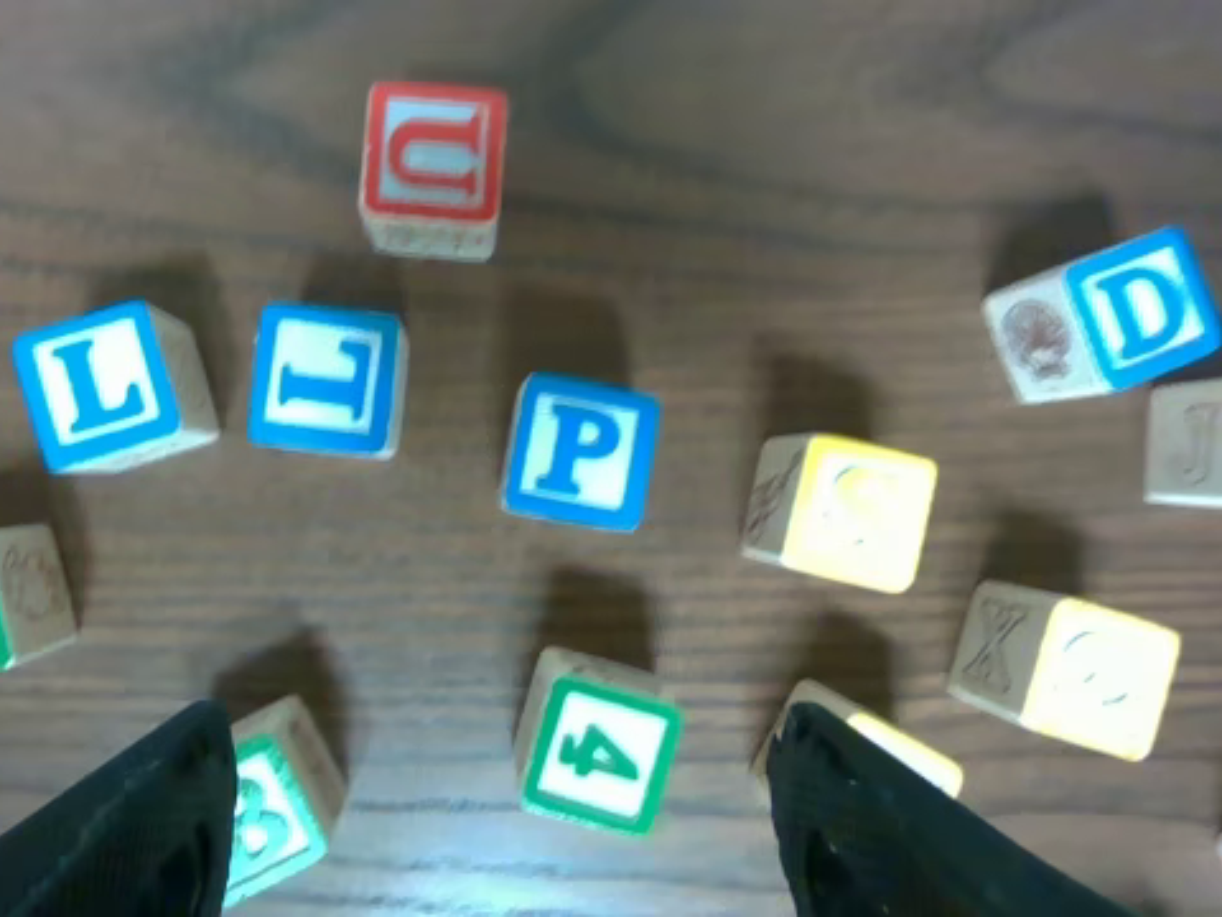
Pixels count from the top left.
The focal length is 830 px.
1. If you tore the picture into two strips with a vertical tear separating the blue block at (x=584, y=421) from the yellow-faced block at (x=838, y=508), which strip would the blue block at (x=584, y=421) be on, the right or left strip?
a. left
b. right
a
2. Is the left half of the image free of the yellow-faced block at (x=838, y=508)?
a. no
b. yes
b
